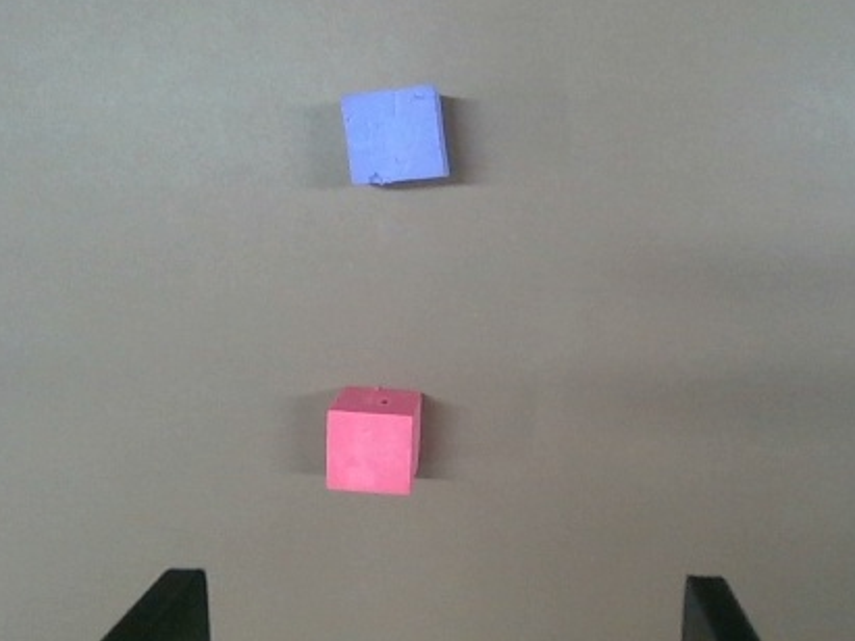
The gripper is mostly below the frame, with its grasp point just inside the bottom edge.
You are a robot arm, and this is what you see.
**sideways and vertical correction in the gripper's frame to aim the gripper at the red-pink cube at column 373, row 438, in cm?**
Move the gripper 7.7cm to the left and 5.7cm down.

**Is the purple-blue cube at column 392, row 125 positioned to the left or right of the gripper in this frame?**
Left, no doubt.

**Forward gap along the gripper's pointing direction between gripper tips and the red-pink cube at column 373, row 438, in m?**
About 0.396m.

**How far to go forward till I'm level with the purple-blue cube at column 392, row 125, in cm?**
Close to 37.6cm.

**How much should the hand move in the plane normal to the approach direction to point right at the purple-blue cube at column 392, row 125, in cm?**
Move 5.9cm to the left and 15.4cm up.

